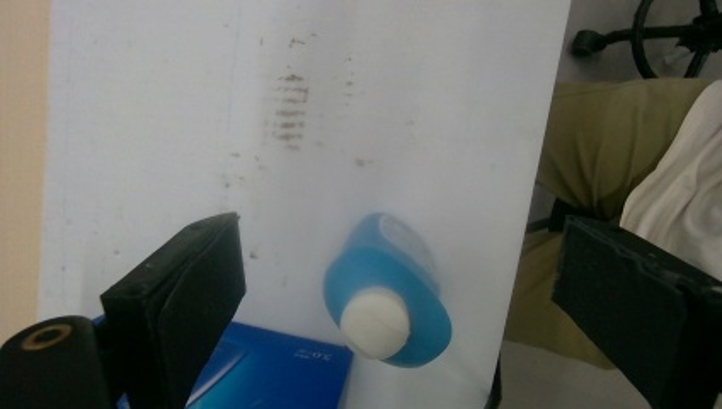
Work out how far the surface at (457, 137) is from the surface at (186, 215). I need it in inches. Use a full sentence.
The vector from the surface at (457, 137) to the surface at (186, 215) has a length of 11 in.
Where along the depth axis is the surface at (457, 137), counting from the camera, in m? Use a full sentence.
The surface at (457, 137) appears at a camera distance of 0.35 m.
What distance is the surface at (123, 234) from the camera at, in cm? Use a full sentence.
In camera coordinates, the surface at (123, 234) has a depth of 39 cm.
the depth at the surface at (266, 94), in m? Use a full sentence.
Relative to the camera, the surface at (266, 94) sits at a depth of 0.36 m.
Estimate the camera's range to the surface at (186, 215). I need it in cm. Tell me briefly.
The surface at (186, 215) is at a depth of 38 cm.
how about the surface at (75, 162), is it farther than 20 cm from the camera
yes
